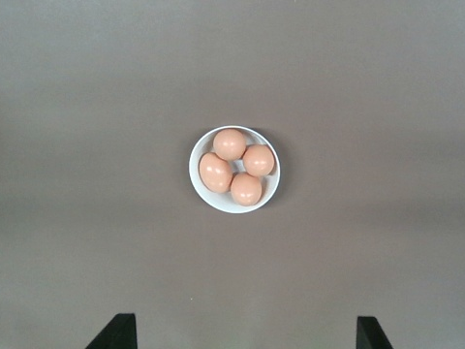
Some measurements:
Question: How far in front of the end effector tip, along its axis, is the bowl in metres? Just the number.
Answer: 0.364

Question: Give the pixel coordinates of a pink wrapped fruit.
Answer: Not in view

